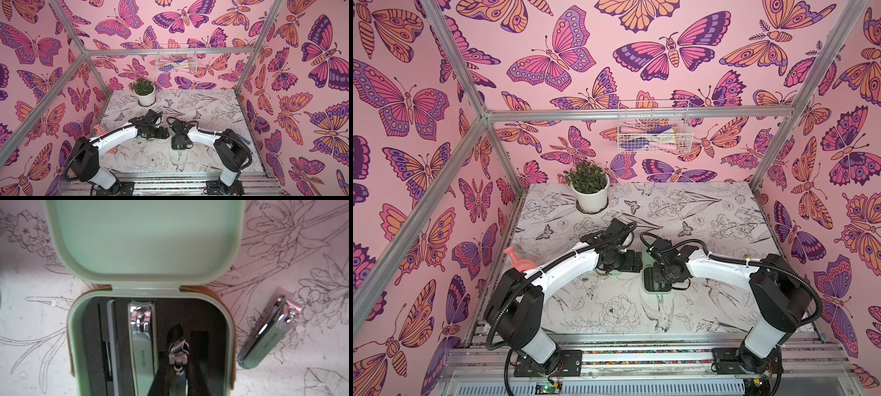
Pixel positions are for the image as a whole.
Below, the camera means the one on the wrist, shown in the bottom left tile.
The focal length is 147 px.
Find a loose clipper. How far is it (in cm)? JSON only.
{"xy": [267, 340], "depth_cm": 9.9}
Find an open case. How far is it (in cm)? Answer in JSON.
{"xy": [148, 220], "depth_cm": 9.8}
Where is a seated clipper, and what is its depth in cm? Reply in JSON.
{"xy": [143, 348], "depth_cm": 10.0}
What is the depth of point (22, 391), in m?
0.14
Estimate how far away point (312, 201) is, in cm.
9.0
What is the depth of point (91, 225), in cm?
10.2
